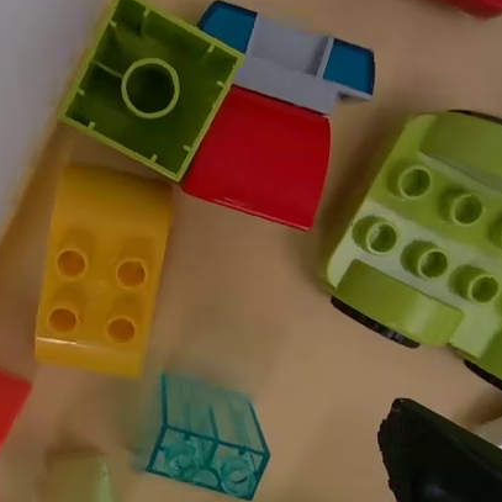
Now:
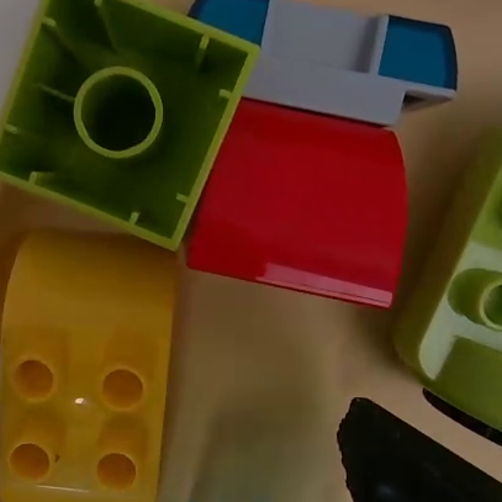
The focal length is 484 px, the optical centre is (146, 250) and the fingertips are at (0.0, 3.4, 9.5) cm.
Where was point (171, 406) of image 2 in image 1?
[158, 300]
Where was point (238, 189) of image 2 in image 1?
[222, 146]
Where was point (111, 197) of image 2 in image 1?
[138, 143]
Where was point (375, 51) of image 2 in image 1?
[322, 61]
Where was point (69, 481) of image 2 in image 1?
[86, 339]
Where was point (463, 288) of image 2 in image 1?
[360, 227]
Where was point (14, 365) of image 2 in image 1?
[57, 253]
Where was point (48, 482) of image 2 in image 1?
[72, 338]
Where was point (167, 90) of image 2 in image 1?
[182, 76]
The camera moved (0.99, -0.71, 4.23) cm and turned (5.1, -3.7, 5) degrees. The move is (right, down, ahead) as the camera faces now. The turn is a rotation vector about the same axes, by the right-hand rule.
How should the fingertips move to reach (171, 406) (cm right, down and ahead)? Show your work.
Match in image 1: (158, 300)
Lens distortion: small
With the camera's turn undone = (158, 300) rotated by (-5.1, 3.7, -5) degrees = (196, 342)
Parallax in y = 342 - 406 = -64 px
Pixels from centre = 342 - 250 = 92 px
Depth = (focal length × move down - pixels from centre × move ahead) / parallax = (484 × (-0.71) - 92 × 4.23) / (-64) = (-343.64 - 389.16) / (-64) = -732.8 / (-64) = 11.4 cm
Right of the camera = (x - centre x) × depth / focal length = (171 - 146) × 11.4 / 484 = 0.6 cm
Down from the camera = (y - centre y) × depth / focal length = (406 - 250) × 11.4 / 484 = 3.7 cm
From the fingertips = (right, down, depth) - fingertips = (0.6, 3.7, 11.4) - (0.0, 3.4, 9.5) = (0.6, 0.3, 1.9) cm
Between the fingers? no
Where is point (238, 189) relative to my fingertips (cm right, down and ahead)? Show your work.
Match in image 1: (222, 146)
Lens distortion: small
With the camera's turn undone = (222, 146) rotated by (-5.1, 3.7, -5) degrees = (245, 182)
Parallax in x = 245 - 238 = 7 px, too small to triangulate
Depth ≈ 7.5 cm
Right of the camera = (x - centre x) × depth / focal length = (238 - 146) × 7.5 / 484 = 1.4 cm
Down from the camera = (y - centre y) × depth / focal length = (189 - 250) × 7.5 / 484 = -0.9 cm
From the fingertips = (right, down, depth) - fingertips = (1.4, -0.9, 7.5) - (0.0, 3.4, 9.5) = (1.4, -4.3, -2.0) cm
Between the fingers? no
